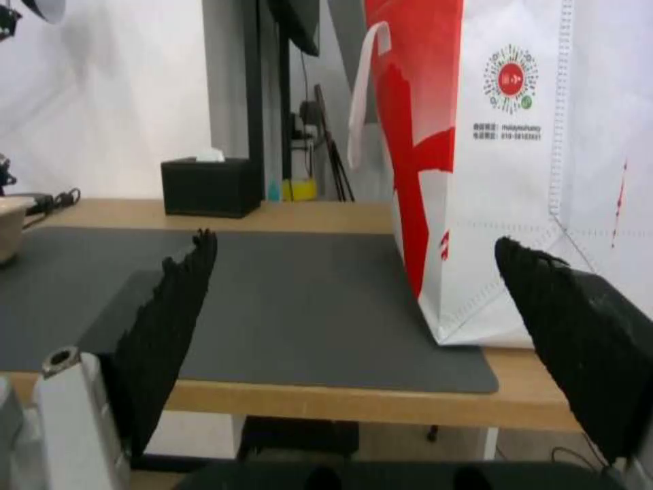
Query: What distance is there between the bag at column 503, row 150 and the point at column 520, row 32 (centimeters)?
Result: 7.5cm
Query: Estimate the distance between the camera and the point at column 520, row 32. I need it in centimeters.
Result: 27.5cm
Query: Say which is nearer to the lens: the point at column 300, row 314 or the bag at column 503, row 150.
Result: the bag at column 503, row 150
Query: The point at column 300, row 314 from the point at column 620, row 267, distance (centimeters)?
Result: 31.1cm
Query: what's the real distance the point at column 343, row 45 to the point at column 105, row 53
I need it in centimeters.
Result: 131.8cm
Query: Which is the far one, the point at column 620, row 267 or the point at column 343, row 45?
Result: the point at column 343, row 45
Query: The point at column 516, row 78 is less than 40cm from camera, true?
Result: yep
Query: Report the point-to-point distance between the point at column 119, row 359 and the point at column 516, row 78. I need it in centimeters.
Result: 31.9cm
